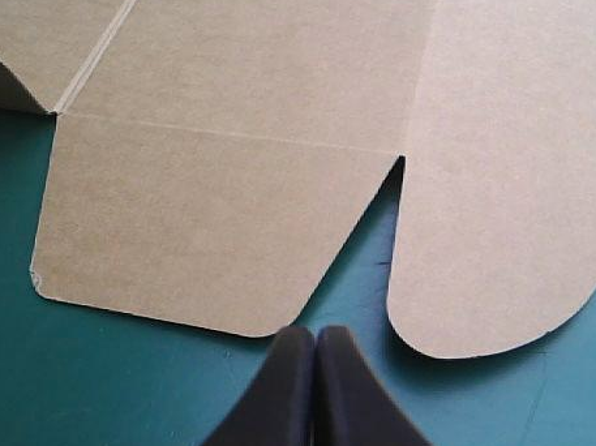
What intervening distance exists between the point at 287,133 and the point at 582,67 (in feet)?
0.533

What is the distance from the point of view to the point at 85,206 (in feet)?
0.991

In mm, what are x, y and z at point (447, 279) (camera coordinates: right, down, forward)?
(63, 24, 272)

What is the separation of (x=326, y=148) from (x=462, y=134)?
6.8 cm

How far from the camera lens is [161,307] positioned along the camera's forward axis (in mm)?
272

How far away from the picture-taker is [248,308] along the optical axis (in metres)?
0.268

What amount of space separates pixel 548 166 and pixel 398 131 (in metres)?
0.073

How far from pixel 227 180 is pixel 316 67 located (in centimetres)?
9.1

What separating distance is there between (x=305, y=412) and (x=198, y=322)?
181 mm

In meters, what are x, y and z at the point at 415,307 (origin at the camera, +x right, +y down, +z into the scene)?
(0.048, 0.034, 0.265)

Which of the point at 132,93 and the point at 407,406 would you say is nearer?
the point at 407,406

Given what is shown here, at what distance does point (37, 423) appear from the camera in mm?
251

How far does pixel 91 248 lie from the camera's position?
288mm

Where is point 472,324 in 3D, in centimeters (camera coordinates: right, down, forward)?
(7.0, 4.1, 26.0)

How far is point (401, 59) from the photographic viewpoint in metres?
0.353

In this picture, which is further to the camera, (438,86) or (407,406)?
(438,86)

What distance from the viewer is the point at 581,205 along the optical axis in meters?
0.291

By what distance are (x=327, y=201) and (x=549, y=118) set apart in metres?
0.122

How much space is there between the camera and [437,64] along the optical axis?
0.349 meters

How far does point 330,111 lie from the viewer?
0.330m
